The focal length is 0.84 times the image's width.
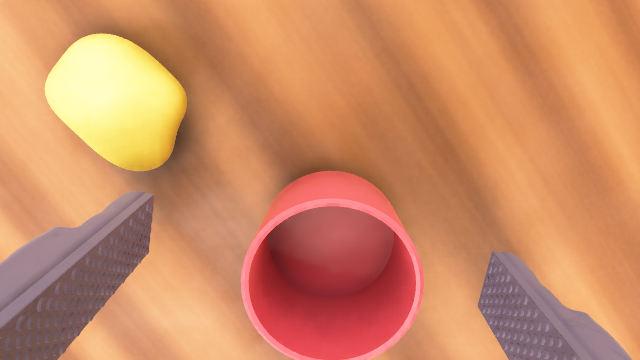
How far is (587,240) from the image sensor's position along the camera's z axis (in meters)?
0.23

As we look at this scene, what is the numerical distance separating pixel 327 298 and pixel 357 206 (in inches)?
2.72

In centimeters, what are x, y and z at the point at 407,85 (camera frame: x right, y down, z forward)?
(3.4, -3.7, 21.0)

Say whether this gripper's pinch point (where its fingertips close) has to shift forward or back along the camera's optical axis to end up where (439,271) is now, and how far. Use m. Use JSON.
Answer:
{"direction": "forward", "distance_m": 0.022}

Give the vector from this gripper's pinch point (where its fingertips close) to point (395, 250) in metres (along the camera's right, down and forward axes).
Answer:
(0.030, 0.001, 0.007)

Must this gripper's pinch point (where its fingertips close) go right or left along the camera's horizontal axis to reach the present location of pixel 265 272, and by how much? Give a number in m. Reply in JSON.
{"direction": "left", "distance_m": 0.021}

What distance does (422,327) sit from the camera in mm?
235

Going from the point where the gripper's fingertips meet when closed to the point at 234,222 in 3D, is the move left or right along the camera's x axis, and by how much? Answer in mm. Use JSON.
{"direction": "left", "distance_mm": 36}

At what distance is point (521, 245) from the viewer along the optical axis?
0.23 meters

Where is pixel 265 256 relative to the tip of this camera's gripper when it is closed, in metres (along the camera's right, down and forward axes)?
(-0.021, 0.003, 0.005)

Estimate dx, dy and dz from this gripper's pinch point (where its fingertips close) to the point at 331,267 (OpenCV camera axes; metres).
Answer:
(0.005, 0.009, 0.016)

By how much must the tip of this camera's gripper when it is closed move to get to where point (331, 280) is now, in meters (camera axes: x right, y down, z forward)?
(0.005, 0.014, 0.017)

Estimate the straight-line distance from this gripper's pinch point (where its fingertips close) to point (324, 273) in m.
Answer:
0.02

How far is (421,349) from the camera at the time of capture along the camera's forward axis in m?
0.24

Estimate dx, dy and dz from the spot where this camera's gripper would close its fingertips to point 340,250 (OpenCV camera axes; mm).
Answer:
(8, 1, 14)

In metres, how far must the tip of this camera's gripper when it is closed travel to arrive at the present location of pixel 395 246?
0.03

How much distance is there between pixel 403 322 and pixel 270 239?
0.07 m

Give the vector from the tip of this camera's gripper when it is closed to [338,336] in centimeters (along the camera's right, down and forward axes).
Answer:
(0.7, 3.0, -1.0)

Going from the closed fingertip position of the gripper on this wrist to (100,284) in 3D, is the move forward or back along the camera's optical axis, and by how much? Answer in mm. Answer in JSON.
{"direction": "back", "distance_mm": 48}

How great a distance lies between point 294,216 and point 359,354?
6.1 centimetres
